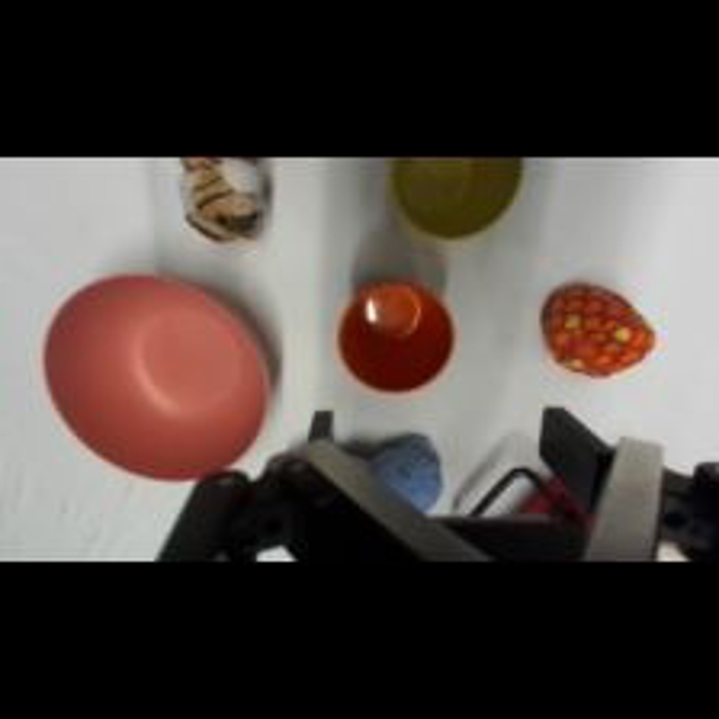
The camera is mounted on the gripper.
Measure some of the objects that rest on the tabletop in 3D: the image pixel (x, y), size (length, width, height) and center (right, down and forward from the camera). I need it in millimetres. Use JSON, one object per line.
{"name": "orange patterned ball", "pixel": [589, 332], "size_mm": [68, 59, 55], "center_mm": [175, -23, 300]}
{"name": "red object", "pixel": [399, 338], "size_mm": [78, 63, 71], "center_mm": [28, -19, 300]}

